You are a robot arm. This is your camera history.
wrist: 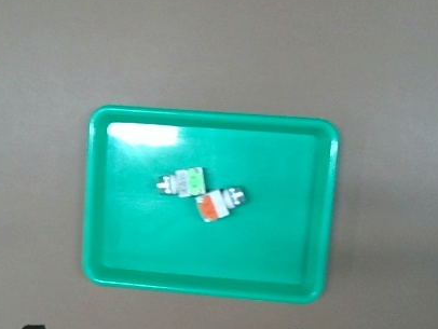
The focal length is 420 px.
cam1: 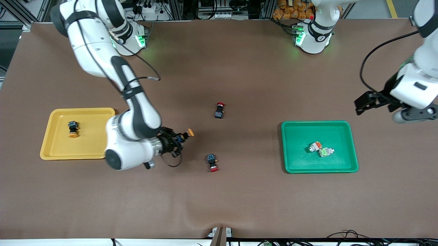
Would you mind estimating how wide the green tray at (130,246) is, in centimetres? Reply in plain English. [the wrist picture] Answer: I'd say 34.0cm.
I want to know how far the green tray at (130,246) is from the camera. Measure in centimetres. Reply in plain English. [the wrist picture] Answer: Somewhere near 60.7cm.
